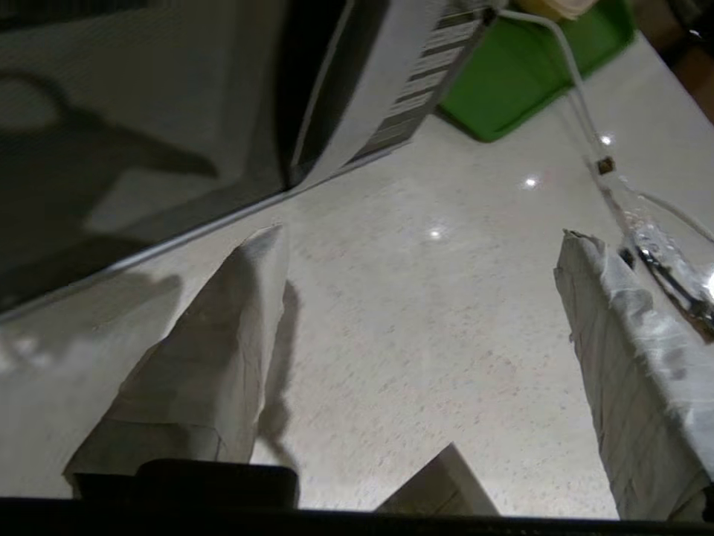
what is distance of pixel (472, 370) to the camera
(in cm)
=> 34.7 centimetres
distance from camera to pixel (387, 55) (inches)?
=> 7.3 inches
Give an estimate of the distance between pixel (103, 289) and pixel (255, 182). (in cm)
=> 11.2 centimetres
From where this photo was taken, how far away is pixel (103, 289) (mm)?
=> 294 millimetres
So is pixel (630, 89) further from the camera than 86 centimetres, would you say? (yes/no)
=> no
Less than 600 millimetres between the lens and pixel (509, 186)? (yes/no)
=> yes
